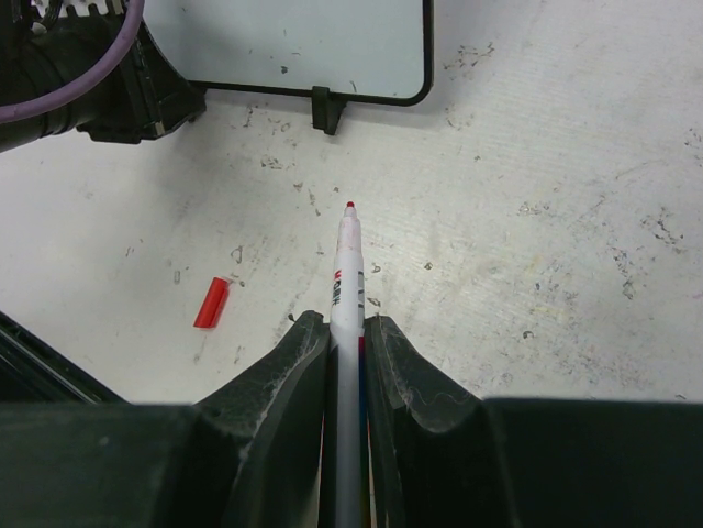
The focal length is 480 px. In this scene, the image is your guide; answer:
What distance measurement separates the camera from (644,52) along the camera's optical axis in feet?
1.008

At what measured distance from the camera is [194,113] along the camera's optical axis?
412 mm

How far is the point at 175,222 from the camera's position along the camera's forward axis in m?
0.411

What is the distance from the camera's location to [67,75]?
0.288 m

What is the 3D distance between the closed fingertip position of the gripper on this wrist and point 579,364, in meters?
0.194

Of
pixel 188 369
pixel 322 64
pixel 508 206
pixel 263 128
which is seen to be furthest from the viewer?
pixel 263 128

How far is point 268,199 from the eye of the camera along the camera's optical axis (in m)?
0.383

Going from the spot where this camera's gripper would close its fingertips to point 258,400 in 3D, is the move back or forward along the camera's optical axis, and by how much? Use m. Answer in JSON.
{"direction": "back", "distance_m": 0.072}

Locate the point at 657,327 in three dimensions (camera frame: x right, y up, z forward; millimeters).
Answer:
(176, -36, 271)

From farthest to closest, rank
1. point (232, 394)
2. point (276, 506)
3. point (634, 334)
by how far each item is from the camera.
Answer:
point (634, 334)
point (232, 394)
point (276, 506)

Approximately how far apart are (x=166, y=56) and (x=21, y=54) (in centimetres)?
14.8

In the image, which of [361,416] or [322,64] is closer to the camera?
[361,416]

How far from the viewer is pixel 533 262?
0.303 m

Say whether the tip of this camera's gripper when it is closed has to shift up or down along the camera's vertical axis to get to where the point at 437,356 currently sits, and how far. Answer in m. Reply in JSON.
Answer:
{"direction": "down", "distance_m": 0.042}

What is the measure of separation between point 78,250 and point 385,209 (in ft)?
0.977

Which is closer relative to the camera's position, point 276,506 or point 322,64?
point 276,506

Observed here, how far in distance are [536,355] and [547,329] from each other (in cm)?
1.8

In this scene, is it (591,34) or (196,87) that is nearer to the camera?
(591,34)

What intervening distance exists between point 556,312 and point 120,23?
331 mm

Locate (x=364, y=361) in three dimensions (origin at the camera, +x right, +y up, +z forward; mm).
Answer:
(3, -25, 124)

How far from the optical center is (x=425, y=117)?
0.352 metres

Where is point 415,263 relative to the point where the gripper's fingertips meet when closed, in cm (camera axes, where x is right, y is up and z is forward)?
(4.6, 1.8, 18.0)

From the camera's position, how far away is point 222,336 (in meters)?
0.370

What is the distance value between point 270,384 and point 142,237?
379 mm

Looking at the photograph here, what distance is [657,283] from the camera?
27.6 centimetres

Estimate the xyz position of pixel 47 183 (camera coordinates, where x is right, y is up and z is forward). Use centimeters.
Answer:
(-30.7, 8.2, 48.1)

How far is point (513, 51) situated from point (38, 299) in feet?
1.528
